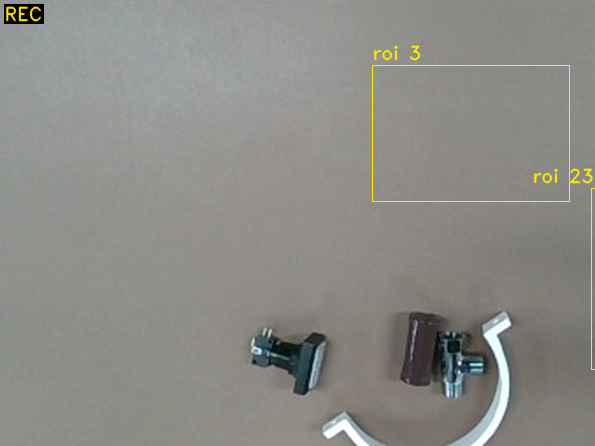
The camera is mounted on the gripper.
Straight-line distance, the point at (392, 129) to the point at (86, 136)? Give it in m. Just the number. 0.275
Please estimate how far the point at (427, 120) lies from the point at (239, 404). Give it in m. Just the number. 0.317
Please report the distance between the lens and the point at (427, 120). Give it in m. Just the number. 0.590
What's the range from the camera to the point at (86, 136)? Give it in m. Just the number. 0.633
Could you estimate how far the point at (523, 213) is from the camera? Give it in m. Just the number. 0.589
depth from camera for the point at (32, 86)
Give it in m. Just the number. 0.633
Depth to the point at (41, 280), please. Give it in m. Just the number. 0.657
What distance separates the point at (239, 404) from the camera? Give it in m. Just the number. 0.648
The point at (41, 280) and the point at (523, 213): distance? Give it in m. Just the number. 0.450
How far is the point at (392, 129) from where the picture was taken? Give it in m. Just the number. 0.596
